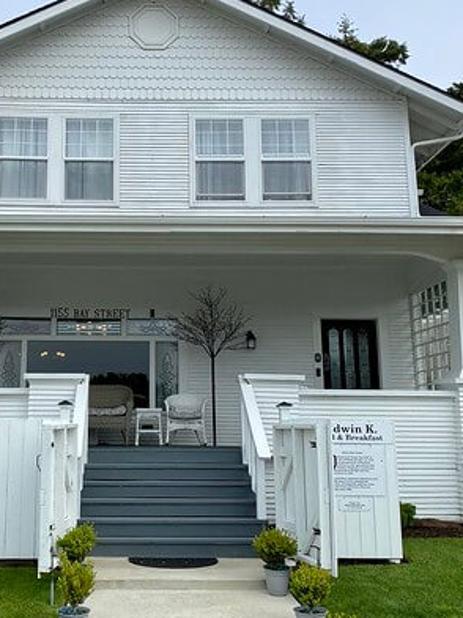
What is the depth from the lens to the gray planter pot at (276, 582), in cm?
592.6
